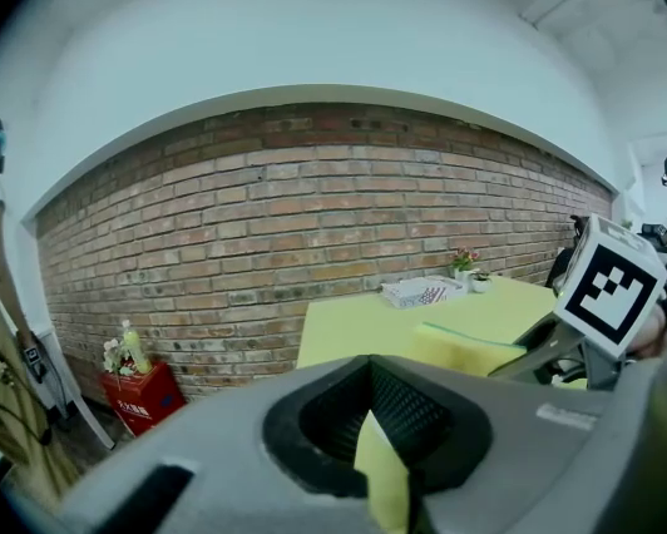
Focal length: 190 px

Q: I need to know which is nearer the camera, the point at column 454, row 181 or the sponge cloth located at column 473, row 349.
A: Should be the sponge cloth located at column 473, row 349.
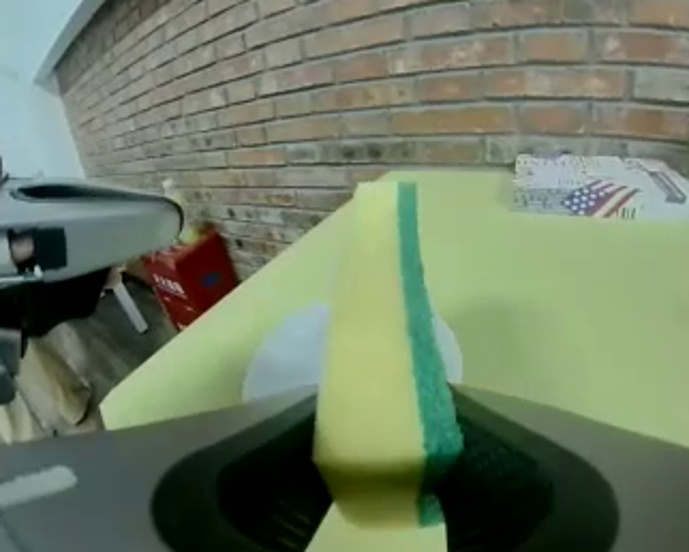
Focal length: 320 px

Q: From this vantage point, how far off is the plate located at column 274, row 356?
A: Depth: 0.246 m.
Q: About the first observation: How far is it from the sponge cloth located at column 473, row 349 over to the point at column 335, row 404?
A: The distance is about 0.190 m.
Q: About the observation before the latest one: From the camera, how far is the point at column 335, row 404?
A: I'd say 0.070 m.
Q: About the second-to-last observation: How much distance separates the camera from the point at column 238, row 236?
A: Looks like 0.613 m.
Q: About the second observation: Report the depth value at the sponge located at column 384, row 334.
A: 0.097 m or so.
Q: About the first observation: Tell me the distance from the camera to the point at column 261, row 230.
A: It's about 0.615 m away.
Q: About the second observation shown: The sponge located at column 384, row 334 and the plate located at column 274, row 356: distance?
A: Estimated: 0.168 m.
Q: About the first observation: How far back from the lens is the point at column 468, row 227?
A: About 0.654 m.
